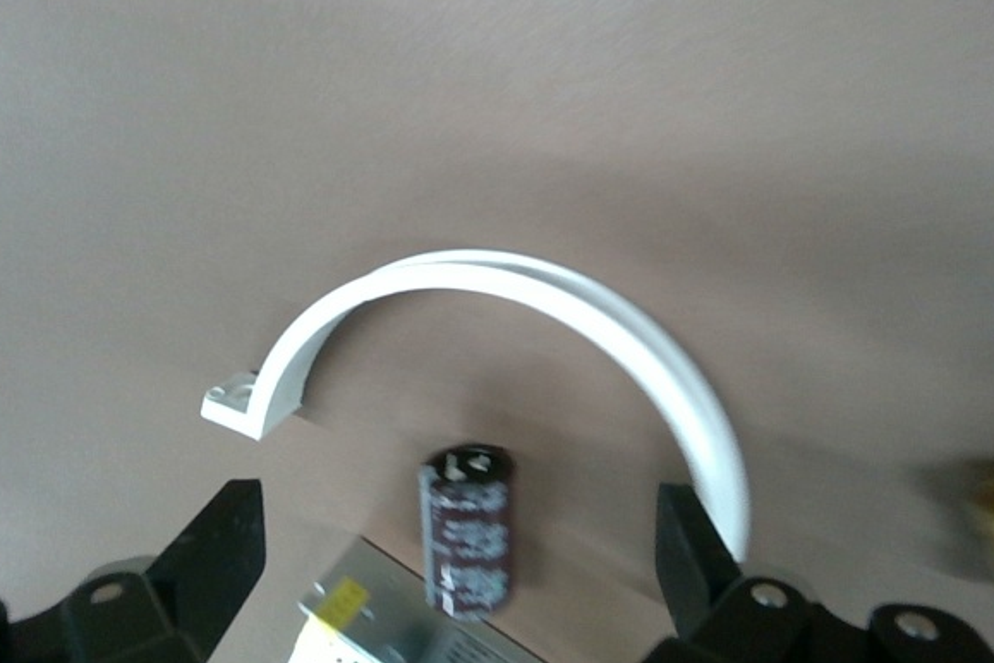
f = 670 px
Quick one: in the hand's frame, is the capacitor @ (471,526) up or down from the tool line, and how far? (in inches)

The gripper should go 0.8in down.

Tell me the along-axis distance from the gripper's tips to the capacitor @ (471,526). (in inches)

1.4in more.

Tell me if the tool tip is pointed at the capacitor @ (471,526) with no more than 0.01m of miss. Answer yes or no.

No

